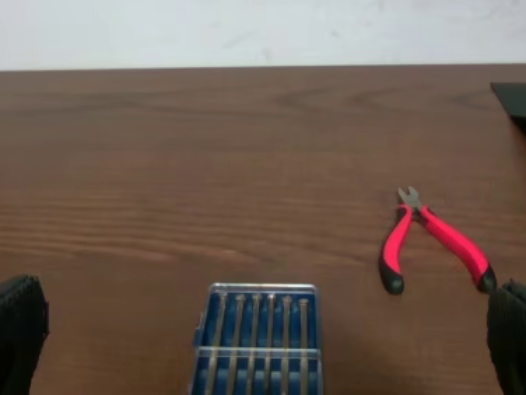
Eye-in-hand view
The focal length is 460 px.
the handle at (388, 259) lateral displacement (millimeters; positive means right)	+80
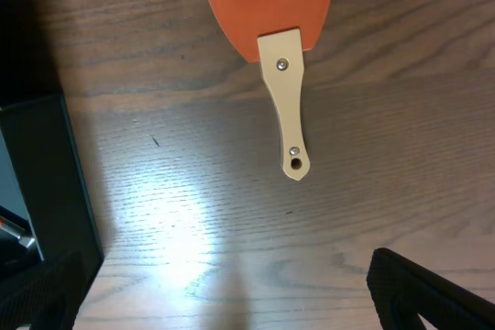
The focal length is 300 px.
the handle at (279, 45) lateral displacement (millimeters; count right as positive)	+41
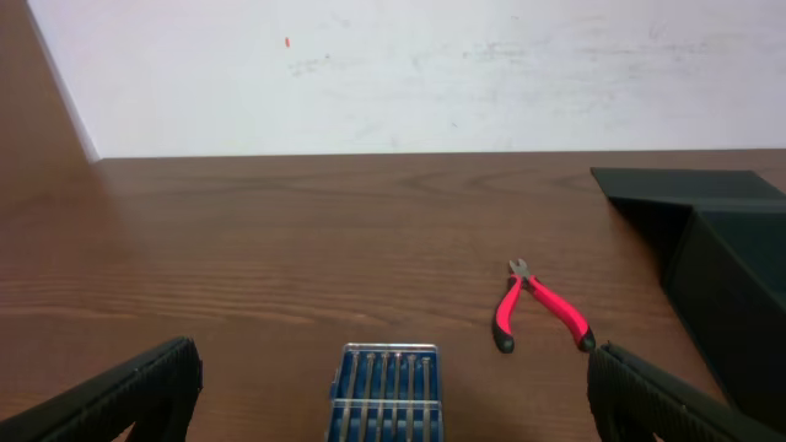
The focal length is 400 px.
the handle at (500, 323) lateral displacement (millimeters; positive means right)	+80
